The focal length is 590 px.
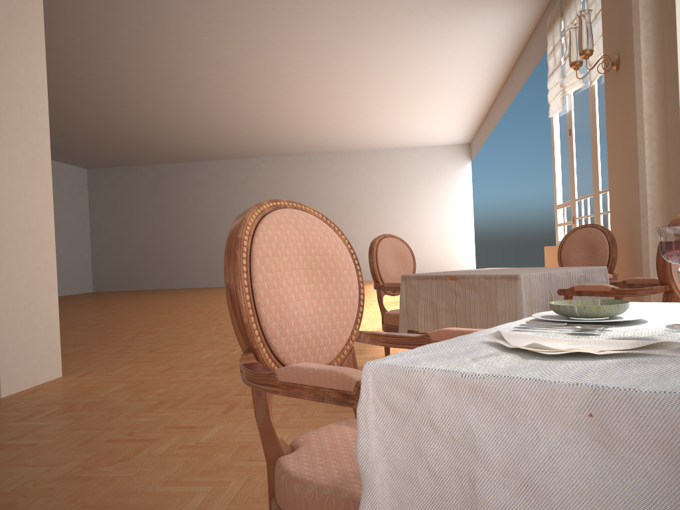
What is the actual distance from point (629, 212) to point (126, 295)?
14670mm

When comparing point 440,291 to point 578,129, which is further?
point 578,129

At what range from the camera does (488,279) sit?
280 cm

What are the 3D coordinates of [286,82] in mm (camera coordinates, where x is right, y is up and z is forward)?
(-974, 3270, 10728)

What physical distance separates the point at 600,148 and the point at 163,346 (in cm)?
465

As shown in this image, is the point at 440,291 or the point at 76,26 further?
the point at 76,26

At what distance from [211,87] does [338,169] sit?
25.3 feet

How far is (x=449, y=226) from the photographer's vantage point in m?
17.8

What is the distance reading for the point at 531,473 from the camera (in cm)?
53

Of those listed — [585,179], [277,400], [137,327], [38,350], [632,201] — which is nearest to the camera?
[277,400]

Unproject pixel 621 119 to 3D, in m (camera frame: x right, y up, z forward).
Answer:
(1.79, 0.91, 3.75)

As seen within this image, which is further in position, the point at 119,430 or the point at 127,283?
the point at 127,283

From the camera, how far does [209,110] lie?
12449 millimetres

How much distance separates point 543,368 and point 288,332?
0.69 metres

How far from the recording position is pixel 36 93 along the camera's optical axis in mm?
4223

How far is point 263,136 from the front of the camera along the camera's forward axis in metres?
15.3

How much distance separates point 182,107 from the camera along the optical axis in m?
12.1

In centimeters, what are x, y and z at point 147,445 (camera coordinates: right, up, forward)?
(-85, -81, 260)

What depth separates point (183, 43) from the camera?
8586 millimetres

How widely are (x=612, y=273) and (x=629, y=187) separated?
0.55 metres

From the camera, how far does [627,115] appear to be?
3.64 metres

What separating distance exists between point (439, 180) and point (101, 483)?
16451mm

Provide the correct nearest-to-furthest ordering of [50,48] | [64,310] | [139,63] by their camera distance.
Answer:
[50,48] → [139,63] → [64,310]
